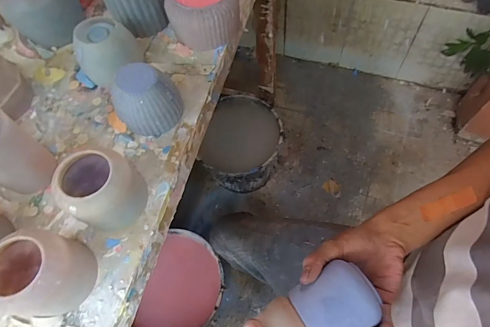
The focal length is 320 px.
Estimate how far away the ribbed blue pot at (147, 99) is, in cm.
41.4
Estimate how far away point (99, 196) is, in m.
0.324
